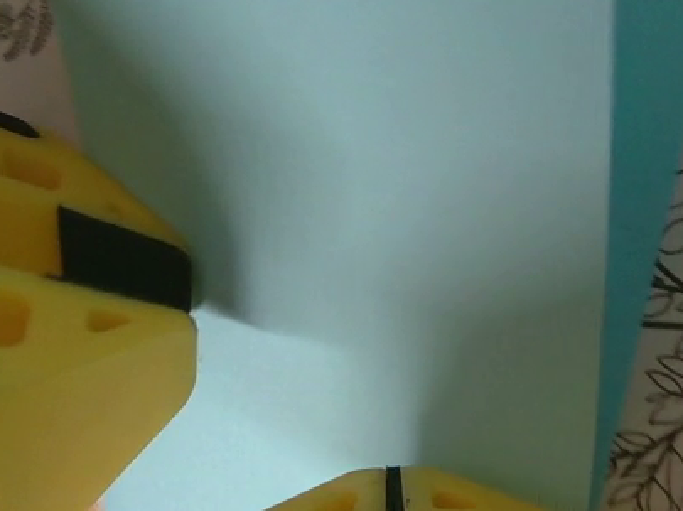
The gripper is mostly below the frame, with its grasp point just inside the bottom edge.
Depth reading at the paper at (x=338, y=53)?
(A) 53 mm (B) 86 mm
B
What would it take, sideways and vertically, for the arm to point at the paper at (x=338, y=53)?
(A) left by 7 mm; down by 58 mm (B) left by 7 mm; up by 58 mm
B
